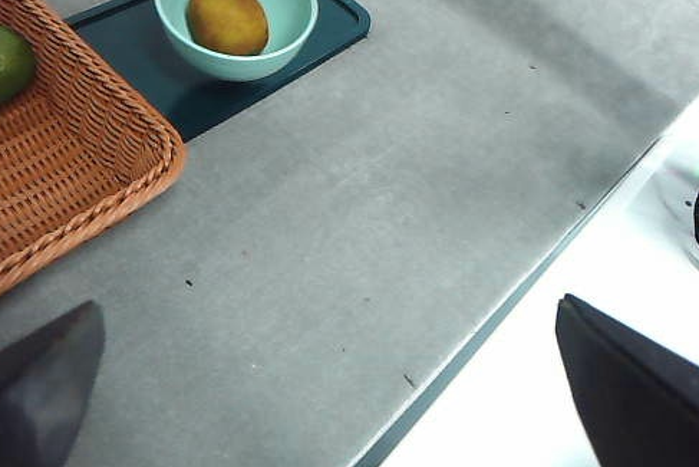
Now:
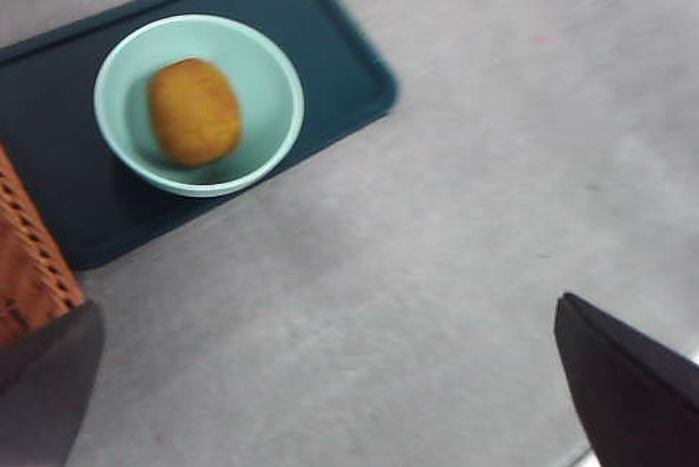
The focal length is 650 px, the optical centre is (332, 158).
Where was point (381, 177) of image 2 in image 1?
[371, 75]
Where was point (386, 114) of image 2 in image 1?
[365, 36]
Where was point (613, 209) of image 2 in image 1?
[551, 78]
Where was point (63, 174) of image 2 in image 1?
hidden
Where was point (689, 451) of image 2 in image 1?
on the gripper
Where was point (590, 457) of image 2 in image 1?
[578, 235]
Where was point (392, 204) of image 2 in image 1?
[384, 91]
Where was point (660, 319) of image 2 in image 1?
[606, 142]
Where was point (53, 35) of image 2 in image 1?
[102, 8]
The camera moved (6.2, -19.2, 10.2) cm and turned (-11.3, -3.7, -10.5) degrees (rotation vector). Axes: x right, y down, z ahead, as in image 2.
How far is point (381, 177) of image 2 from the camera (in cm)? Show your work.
Same point in image 1: (371, 75)
Lens distortion: small
Without the rotation = (371, 75) rotated by (11.3, 3.7, 10.5) degrees = (443, -48)
Parallax in y = -48 - 177 = -225 px
Pixels from centre = -48 - 158 = -206 px
Depth = (focal length × move down - pixels from centre × move ahead) / parallax = (650 × (-19.2) - (-206) × 10.2) / (-225) = (-12480 - (-2101.2)) / (-225) = -10378.8 / (-225) = 46.1 cm
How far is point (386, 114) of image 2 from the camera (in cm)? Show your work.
Same point in image 1: (365, 36)
Lens distortion: small
Without the rotation = (365, 36) rotated by (11.3, 3.7, 10.5) degrees = (446, -91)
Parallax in y = -91 - 114 = -205 px
Pixels from centre = -91 - 158 = -249 px
Depth = (focal length × move down - pixels from centre × move ahead) / parallax = (650 × (-19.2) - (-249) × 10.2) / (-205) = (-12480 - (-2539.8)) / (-205) = -9940.2 / (-205) = 48.5 cm
